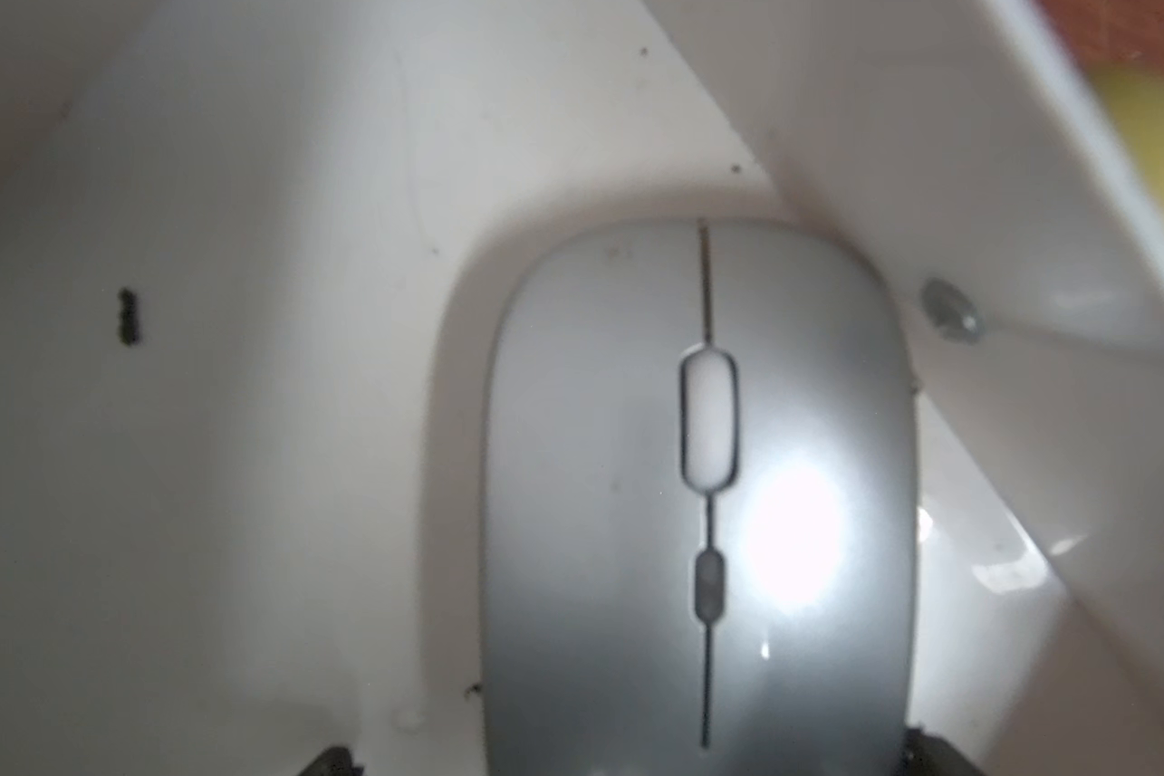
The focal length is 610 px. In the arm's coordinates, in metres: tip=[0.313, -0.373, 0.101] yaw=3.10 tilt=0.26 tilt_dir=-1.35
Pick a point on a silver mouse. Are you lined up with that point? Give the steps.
Silver mouse: at (699, 571)
Spot straight below the gripper: (639, 760)
Offset right in the picture ≈ 0.009 m
Offset up in the picture ≈ 0.030 m
Picture right, in the arm's axes = (cos(yaw), sin(yaw)) = (cos(3.10), sin(3.10)) = (-0.999, 0.042)
Picture up, in the arm's axes = (-sin(yaw), cos(yaw)) = (-0.042, -0.999)
Move = offset right * picture right + offset up * picture up = 0.009 * (-0.999, 0.042) + 0.030 * (-0.042, -0.999) = (-0.010, -0.030) m
Goal = tip + move = (0.313, -0.373) + (-0.010, -0.030) = (0.303, -0.403) m
Length of the move = sqrt((-0.010)^2 + (-0.030)^2) = 0.032 m
Lined up (within 0.02 m)? 0.032 >= 0.02, so no
